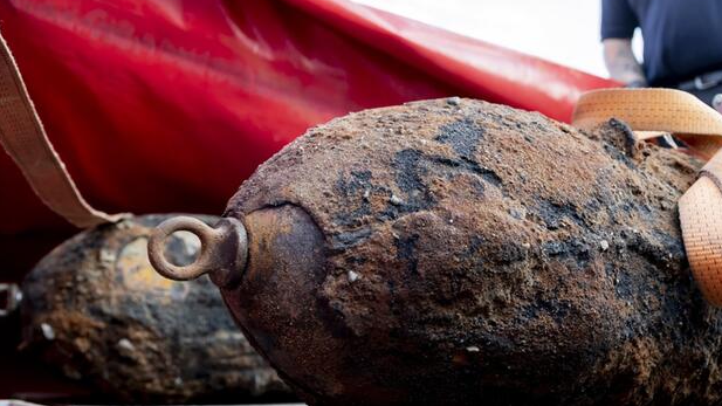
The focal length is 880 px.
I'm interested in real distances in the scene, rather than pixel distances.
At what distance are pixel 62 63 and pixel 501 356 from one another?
114 cm

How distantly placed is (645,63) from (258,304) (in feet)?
6.27

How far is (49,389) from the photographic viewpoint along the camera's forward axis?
2.64m

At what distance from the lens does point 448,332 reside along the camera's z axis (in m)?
1.07

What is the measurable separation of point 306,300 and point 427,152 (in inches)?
9.6

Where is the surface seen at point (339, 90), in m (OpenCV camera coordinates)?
(-0.05, -0.25, 1.94)

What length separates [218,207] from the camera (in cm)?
221

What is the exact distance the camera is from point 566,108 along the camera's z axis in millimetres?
2054

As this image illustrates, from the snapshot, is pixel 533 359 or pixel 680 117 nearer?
pixel 533 359

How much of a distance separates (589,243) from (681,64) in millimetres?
1518

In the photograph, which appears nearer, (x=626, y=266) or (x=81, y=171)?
(x=626, y=266)

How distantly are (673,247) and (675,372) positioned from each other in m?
0.19

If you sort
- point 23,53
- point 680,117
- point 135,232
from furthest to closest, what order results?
point 135,232
point 23,53
point 680,117

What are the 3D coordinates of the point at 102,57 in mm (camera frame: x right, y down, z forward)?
(-517, -291, 1799)

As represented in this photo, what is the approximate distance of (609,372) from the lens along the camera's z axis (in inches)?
46.2

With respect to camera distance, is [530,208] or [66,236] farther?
[66,236]

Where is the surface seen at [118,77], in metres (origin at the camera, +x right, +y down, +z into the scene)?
(-0.49, -0.26, 1.83)

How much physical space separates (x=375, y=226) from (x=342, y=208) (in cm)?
5

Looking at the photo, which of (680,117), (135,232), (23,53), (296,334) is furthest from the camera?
(135,232)

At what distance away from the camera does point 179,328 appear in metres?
2.12

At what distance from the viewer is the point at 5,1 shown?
67.0 inches

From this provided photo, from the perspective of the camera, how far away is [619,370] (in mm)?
1184

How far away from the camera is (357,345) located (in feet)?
3.54
